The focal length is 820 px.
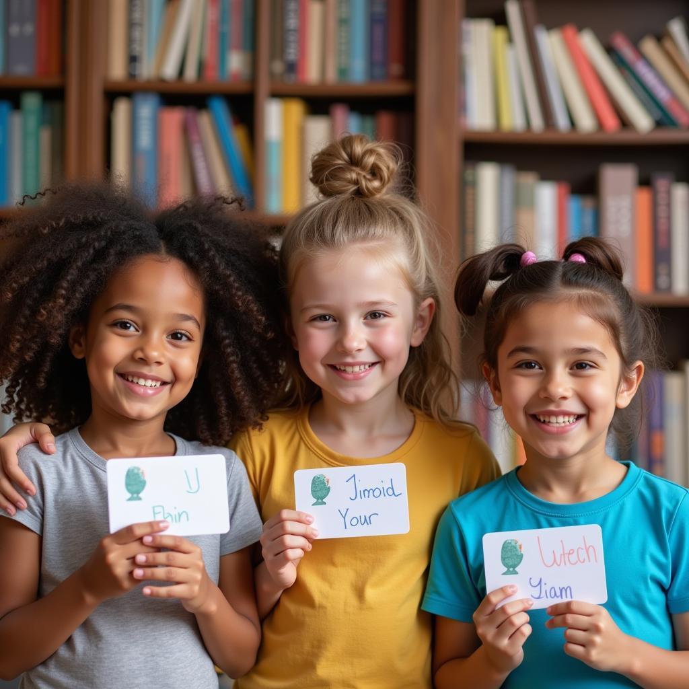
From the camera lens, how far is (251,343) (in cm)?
135

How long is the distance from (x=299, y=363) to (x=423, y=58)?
121 cm

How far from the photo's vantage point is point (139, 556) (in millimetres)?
1020

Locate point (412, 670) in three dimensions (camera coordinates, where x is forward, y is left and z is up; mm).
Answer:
(1208, -100, -478)

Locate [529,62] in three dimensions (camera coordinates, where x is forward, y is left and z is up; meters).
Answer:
(2.35, -0.53, 0.80)

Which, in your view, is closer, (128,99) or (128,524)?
(128,524)

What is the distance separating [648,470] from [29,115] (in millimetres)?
2076

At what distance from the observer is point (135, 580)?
103 cm

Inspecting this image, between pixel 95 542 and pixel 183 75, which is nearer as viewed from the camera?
pixel 95 542

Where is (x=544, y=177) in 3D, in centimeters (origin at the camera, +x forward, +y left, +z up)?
(253, -61, 51)

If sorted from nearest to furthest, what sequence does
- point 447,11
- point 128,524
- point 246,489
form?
1. point 128,524
2. point 246,489
3. point 447,11

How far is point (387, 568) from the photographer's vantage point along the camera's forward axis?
1226 mm

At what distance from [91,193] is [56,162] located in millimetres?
1197

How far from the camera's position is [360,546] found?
1.24 meters

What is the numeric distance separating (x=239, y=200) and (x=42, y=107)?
4.25 feet

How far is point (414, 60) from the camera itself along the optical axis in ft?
7.93

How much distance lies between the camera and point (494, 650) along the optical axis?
106cm

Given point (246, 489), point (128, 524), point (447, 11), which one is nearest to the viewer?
point (128, 524)

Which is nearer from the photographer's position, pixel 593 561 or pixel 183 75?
pixel 593 561

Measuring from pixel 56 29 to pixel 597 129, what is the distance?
158cm

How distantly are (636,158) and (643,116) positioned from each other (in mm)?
195

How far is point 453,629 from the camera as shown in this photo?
1194 millimetres

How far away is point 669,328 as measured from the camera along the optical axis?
2527mm
